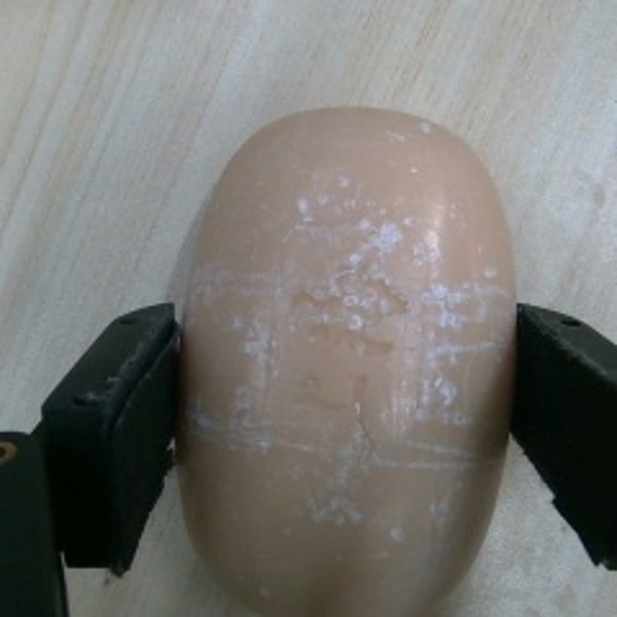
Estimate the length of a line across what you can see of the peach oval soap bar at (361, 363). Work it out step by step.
Real span: about 5.0 cm
Edges: (184, 355), (510, 370)
Apparent span = sqrt((510 - 184)^2 + (370 - 355)^2) = 326 px
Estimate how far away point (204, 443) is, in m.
0.082
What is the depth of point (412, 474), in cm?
7.7
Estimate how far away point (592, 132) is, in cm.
11.4
